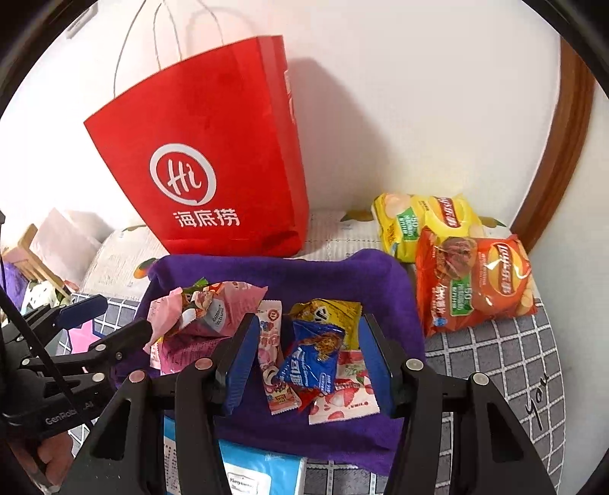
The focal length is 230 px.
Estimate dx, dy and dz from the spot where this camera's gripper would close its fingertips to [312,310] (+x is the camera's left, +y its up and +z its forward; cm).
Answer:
(-0.2, -0.9, 7.6)

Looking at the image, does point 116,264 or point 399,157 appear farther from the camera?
point 116,264

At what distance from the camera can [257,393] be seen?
212 millimetres

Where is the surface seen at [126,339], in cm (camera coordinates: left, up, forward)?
(11.4, -5.0, 10.6)

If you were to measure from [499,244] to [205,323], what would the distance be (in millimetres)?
335

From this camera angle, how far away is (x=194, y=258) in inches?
11.61

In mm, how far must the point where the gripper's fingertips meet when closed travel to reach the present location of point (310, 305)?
78

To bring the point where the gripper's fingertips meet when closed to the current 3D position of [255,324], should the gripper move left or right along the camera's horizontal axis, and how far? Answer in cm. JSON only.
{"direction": "left", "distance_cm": 2.8}

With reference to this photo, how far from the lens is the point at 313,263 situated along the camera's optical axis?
27.4 centimetres

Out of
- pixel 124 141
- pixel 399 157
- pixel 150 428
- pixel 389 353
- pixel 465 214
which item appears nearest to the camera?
pixel 150 428

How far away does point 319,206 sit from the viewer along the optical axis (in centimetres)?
38.5

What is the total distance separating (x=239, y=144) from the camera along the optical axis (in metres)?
0.183

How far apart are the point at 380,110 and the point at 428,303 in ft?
0.814

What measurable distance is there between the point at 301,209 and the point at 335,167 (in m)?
0.094

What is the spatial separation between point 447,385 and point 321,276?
0.691 feet

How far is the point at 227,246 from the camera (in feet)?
0.987

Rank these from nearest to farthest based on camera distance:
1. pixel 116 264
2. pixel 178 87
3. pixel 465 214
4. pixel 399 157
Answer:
pixel 178 87 < pixel 465 214 < pixel 399 157 < pixel 116 264

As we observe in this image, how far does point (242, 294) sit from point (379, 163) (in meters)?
0.266

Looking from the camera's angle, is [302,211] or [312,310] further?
[302,211]

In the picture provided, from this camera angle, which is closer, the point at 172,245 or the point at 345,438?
the point at 345,438

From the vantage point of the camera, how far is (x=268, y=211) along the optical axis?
249 millimetres

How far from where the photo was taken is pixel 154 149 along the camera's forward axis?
17.9 centimetres

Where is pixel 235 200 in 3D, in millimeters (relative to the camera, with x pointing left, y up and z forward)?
(79, 62, 235)

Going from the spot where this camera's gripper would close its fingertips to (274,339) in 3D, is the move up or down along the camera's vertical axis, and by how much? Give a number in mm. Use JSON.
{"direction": "down", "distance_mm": 47}

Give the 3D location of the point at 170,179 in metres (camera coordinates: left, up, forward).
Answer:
(0.151, 0.086, 0.212)

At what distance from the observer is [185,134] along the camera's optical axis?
17.0cm

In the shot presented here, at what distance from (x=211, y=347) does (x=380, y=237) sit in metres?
0.250
